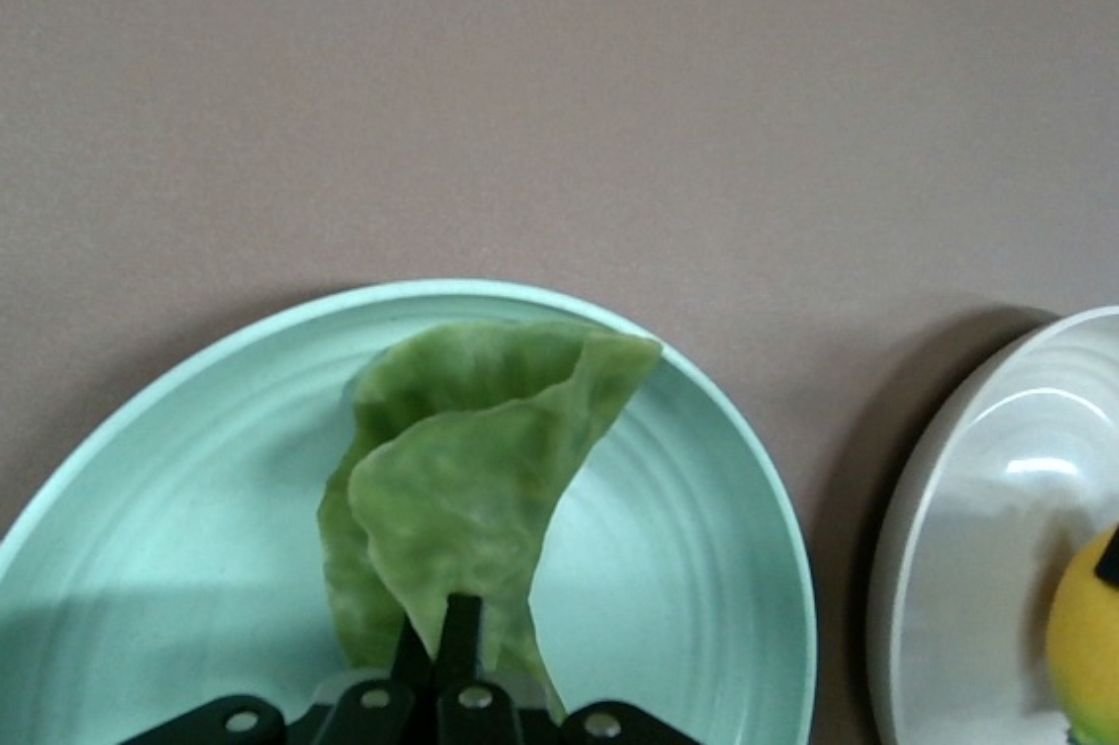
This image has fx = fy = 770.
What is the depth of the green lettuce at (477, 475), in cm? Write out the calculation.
Actual size ~ 7.2 cm
Endpoints: (431, 654), (518, 323)
Size in pixels = sqrt((518 - 431)**2 + (654 - 323)**2) = 342 px
Depth = focal length * actual size / size in pixels = 770 * 7.2 / 342 = 16.2 cm
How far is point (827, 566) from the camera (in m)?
0.237
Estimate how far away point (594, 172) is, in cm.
20.1
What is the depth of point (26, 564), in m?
0.134
